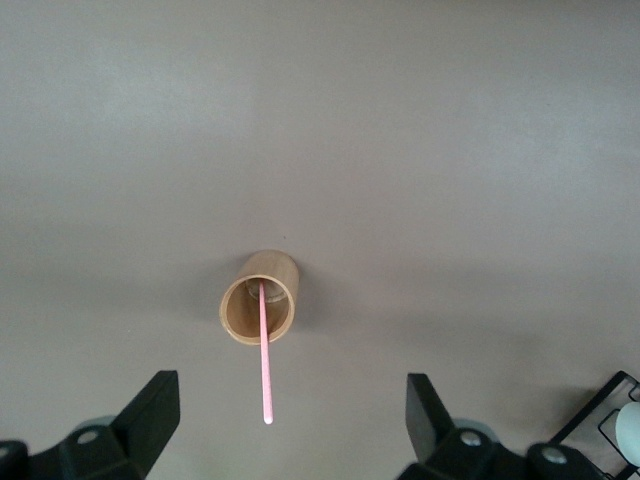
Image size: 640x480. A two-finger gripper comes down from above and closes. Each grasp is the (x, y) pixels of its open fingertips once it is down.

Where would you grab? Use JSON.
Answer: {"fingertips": [[215, 311], [295, 328]]}

